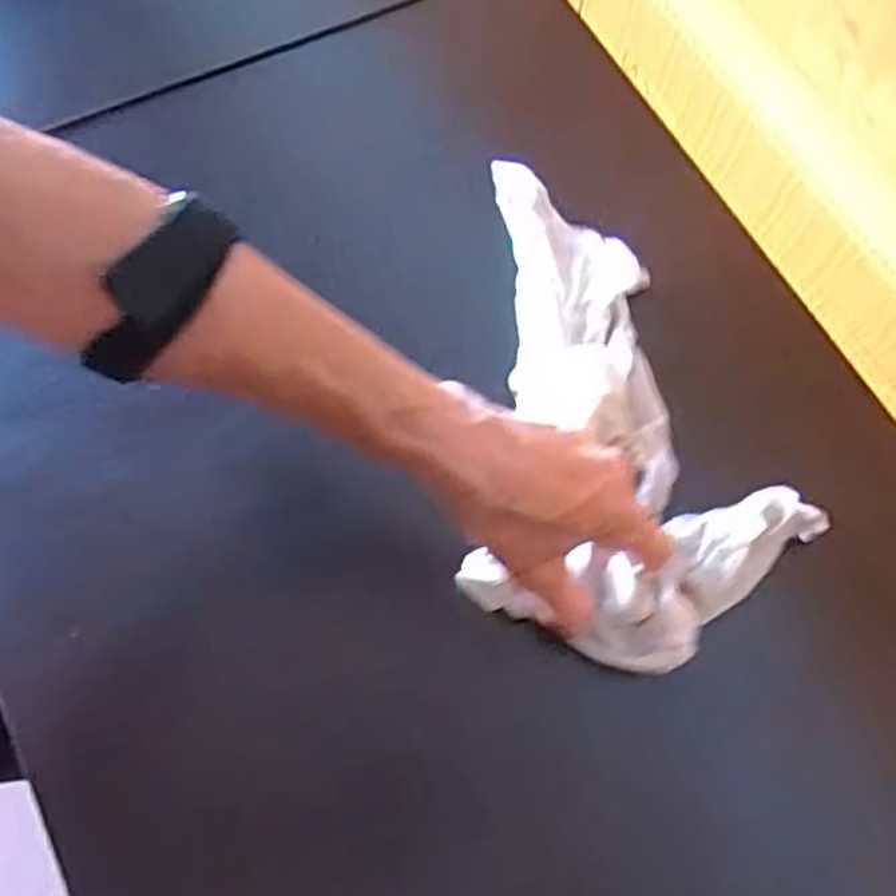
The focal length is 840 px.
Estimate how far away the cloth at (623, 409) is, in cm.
47.1
